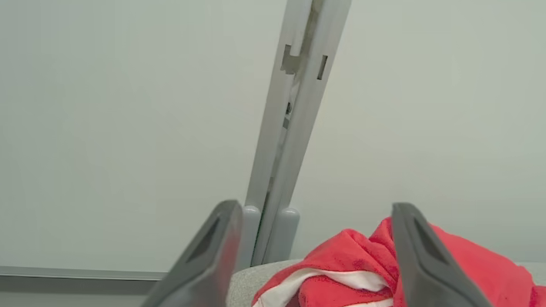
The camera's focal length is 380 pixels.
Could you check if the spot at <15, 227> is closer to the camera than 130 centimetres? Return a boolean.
true

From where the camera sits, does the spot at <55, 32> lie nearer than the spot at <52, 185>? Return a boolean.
true

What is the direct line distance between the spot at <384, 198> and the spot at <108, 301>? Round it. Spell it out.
fifty-six centimetres

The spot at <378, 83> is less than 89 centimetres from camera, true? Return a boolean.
true

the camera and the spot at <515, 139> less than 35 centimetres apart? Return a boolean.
false

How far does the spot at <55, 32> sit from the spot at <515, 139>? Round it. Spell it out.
seventy-two centimetres

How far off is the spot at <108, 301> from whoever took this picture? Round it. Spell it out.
seventy-one centimetres

